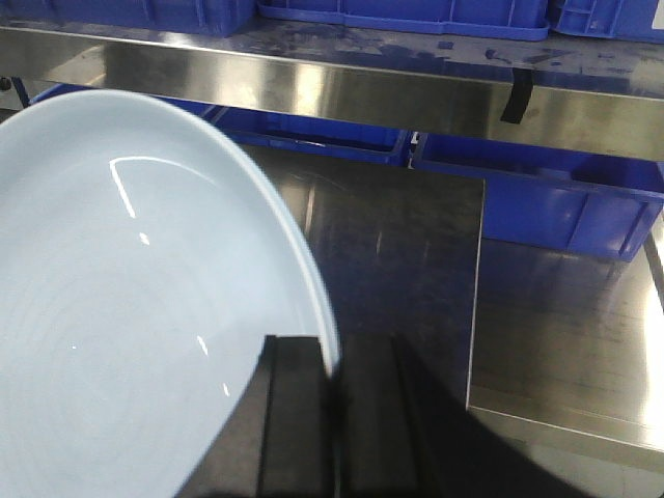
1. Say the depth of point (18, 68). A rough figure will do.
60 cm.
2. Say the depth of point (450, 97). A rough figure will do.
49 cm.
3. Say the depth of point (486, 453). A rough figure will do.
7 cm.
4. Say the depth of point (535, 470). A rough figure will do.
7 cm.
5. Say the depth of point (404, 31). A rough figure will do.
63 cm.
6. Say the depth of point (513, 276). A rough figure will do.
105 cm.
